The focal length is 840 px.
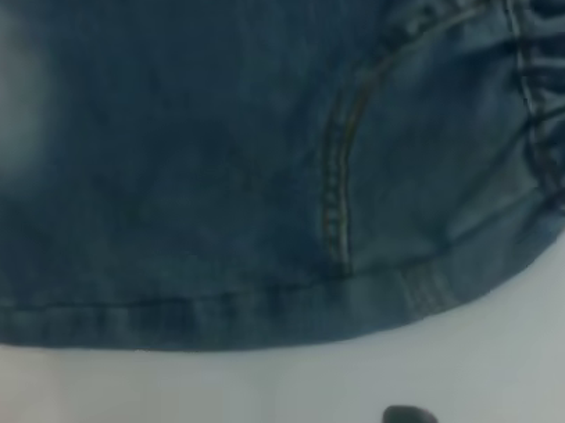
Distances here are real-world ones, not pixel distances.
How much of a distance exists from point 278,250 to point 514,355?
0.304ft

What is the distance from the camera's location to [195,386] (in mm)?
350

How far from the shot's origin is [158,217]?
1.106ft

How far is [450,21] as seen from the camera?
27.3 cm

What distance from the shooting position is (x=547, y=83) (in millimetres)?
260

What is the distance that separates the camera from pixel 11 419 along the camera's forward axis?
1.342 feet

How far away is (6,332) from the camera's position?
1.255 ft

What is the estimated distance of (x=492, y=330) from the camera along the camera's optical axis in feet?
0.92

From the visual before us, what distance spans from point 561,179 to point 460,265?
0.144ft

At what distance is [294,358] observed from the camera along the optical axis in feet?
1.05

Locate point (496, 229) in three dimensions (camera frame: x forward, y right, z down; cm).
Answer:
(27.5, 7.0, 0.6)

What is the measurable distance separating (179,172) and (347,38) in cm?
8.6

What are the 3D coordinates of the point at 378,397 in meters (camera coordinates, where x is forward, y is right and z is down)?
(0.306, 0.035, 0.068)

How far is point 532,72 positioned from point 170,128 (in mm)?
139

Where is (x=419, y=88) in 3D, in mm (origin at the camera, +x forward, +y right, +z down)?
(282, 46, -41)

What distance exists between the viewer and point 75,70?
1.131 ft

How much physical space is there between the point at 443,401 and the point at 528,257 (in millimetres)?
61

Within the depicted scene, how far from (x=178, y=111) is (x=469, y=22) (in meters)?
0.12
